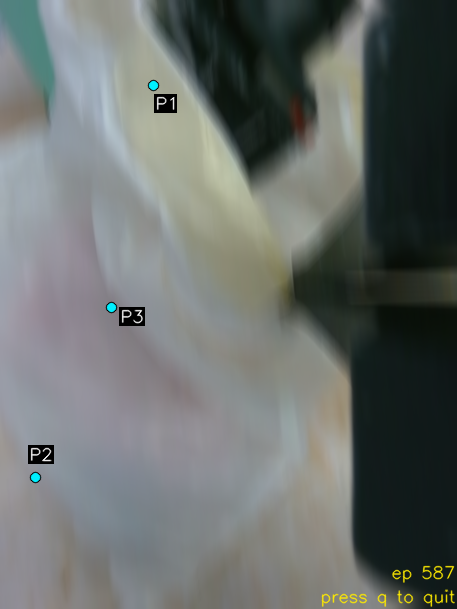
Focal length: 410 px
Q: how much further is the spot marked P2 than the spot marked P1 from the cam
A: 16.2 centimeters.
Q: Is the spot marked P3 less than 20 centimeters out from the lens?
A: No.
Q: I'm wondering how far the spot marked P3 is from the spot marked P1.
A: 24.5 centimeters.
